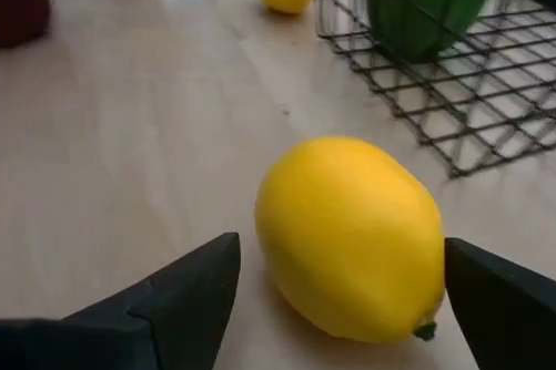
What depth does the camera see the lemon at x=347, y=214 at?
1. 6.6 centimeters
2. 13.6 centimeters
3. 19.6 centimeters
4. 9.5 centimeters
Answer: 4
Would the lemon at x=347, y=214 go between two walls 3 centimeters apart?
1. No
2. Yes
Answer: 1
